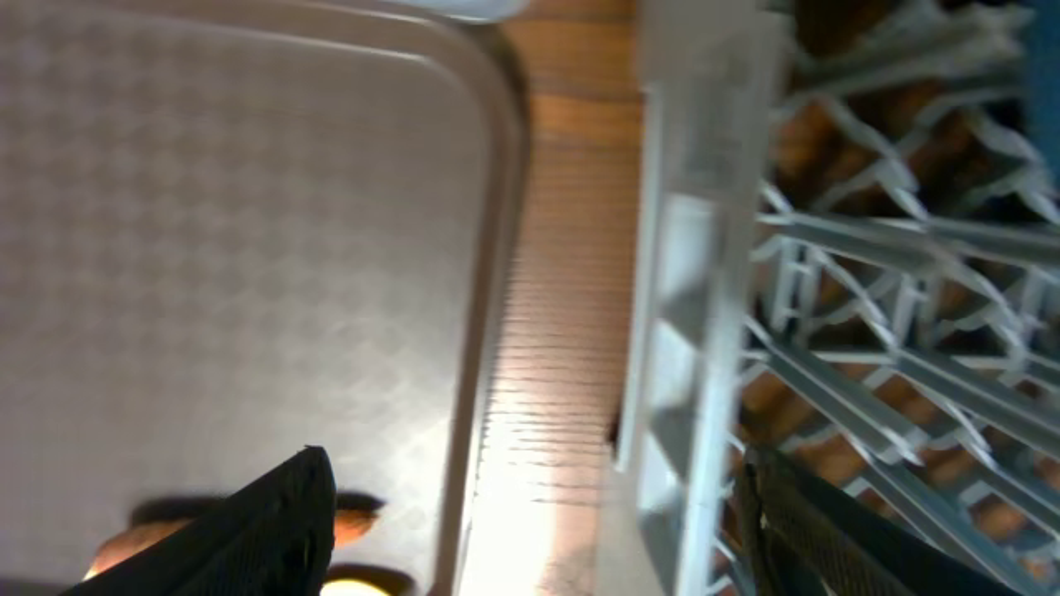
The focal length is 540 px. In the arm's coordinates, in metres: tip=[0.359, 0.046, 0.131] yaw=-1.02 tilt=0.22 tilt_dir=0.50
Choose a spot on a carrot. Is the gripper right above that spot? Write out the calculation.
Carrot: pixel (123, 542)
Spot straight below the gripper: (523, 308)
Gap right in the picture: about -0.178 m
Gap up in the picture: about -0.105 m
Picture right, in the arm's axes = (cos(yaw), sin(yaw)) = (cos(-1.02), sin(-1.02)) = (0.523, -0.852)
Picture up, in the arm's axes = (-sin(yaw), cos(yaw)) = (0.852, 0.523)
Move = gap right * picture right + gap up * picture up = -0.178 * (0.523, -0.852) + (-0.105) * (0.852, 0.523) = (-0.183, 0.097) m
Goal = tip + move = (0.359, 0.046) + (-0.183, 0.097) = (0.176, 0.143) m
Length of the move = sqrt((-0.183)^2 + 0.097^2) = 0.207 m
Lined up (within 0.02 m)? 0.207 >= 0.02, so no
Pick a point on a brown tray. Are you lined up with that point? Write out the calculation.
Brown tray: pixel (249, 249)
Spot straight below the gripper: (523, 308)
Gap right in the picture: about -0.117 m
Gap up in the picture: about 0.026 m
Picture right, in the arm's axes = (cos(yaw), sin(yaw)) = (cos(-1.02), sin(-1.02)) = (0.523, -0.852)
Picture up, in the arm's axes = (-sin(yaw), cos(yaw)) = (0.852, 0.523)
Move = gap right * picture right + gap up * picture up = -0.117 * (0.523, -0.852) + 0.026 * (0.852, 0.523) = (-0.039, 0.113) m
Goal = tip + move = (0.359, 0.046) + (-0.039, 0.113) = (0.320, 0.159) m
Length of the move = sqrt((-0.039)^2 + 0.113^2) = 0.120 m
Lined up (within 0.02 m)? 0.120 >= 0.02, so no
